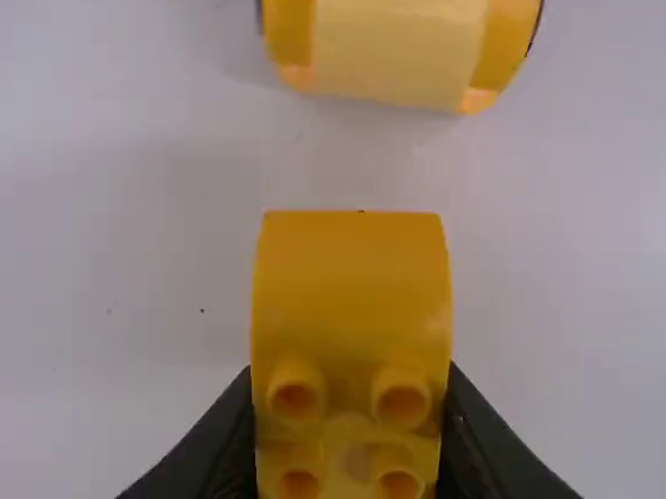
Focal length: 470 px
> Point the gripper at the yellow block @ (350, 296): going by the camera picture, up or down?
up
> Camera distance of the yellow block @ (350, 296)?
around 7.2 cm
